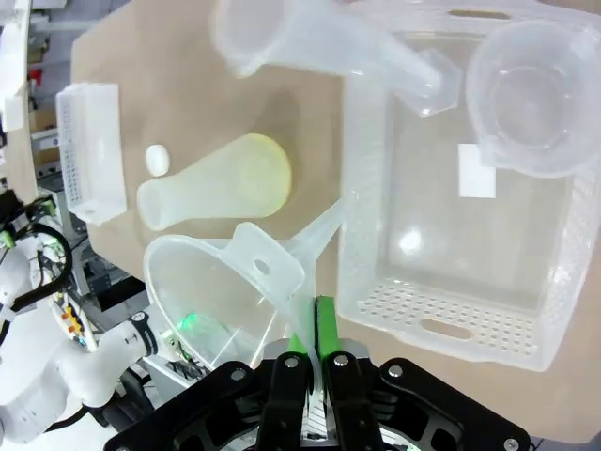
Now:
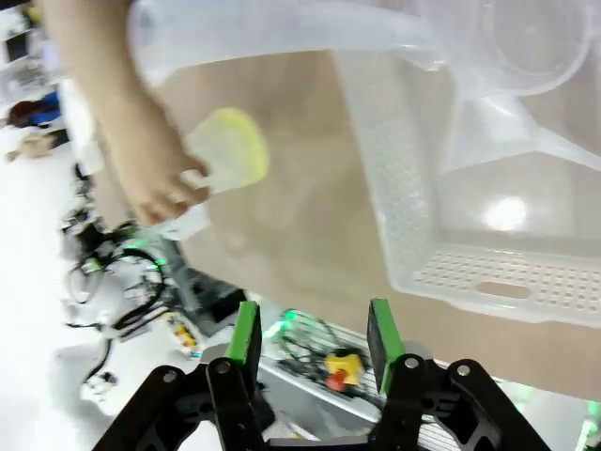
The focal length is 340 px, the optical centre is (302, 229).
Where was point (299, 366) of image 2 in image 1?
[193, 370]
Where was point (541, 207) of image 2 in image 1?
[488, 259]
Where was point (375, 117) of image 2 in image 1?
[358, 147]
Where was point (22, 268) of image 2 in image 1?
out of view
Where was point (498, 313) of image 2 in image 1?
[441, 349]
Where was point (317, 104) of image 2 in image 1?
[287, 116]
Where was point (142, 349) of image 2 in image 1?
[25, 325]
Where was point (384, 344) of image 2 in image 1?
on the gripper
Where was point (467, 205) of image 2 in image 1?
[417, 245]
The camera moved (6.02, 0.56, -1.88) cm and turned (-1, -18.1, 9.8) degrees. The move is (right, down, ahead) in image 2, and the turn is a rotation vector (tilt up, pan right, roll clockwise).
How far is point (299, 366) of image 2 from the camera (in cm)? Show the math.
Same point in image 1: (193, 370)
Lens distortion: too large to triangulate
Estimated depth ≈ 99.9 cm
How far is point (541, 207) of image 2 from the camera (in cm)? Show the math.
Same point in image 1: (488, 259)
Lens distortion: too large to triangulate
Estimated depth ≈ 25.0 cm
